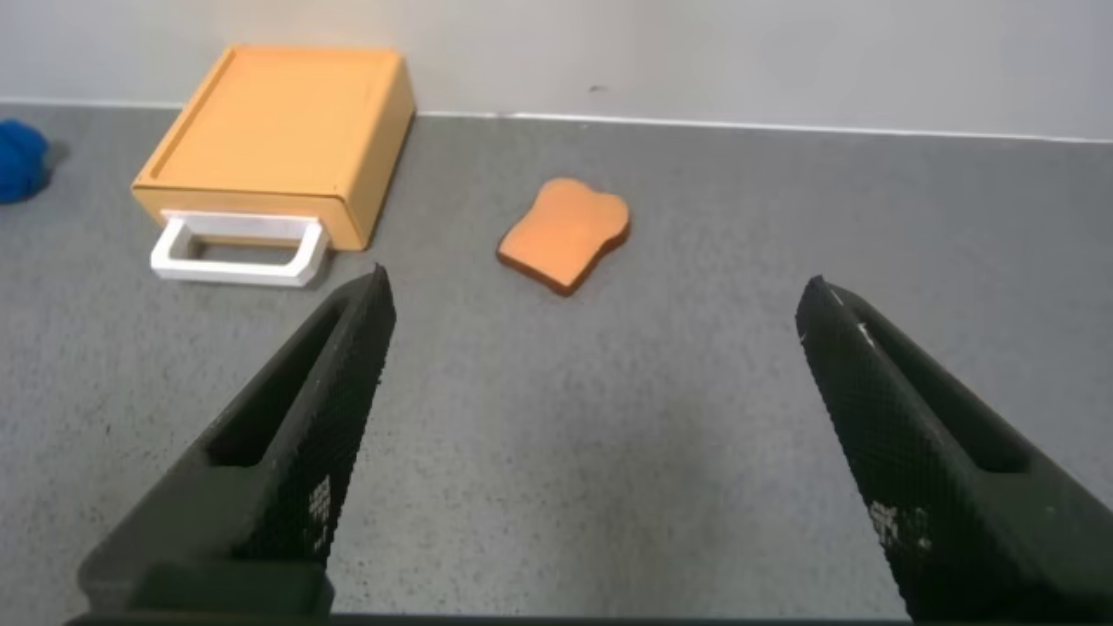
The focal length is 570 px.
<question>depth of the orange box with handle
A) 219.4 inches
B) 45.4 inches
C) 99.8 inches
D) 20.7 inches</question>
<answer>D</answer>
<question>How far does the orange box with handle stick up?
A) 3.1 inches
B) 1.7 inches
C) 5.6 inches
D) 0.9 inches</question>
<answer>A</answer>
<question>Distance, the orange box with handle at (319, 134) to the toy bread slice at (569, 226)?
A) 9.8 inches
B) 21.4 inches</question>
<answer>A</answer>
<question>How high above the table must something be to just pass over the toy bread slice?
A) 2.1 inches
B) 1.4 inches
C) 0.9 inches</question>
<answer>C</answer>
